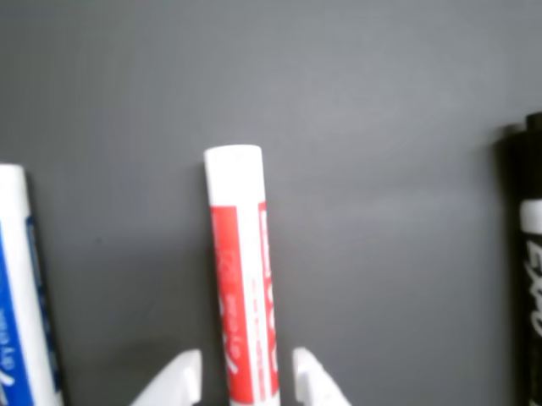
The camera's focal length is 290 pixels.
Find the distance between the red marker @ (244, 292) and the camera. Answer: around 8.7 centimeters
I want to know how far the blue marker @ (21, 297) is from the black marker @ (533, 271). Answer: around 16.2 centimeters
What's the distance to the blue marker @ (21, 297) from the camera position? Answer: around 9.2 centimeters
